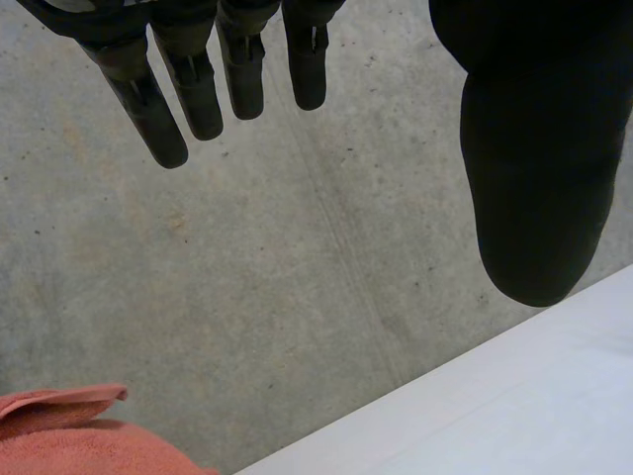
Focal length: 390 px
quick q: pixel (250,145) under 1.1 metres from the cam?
yes

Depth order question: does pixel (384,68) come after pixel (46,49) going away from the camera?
yes

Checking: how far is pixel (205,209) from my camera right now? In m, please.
~0.642 metres

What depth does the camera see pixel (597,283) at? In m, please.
~0.782 metres

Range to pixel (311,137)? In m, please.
~0.689 metres

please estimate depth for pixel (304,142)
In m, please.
~0.686 metres

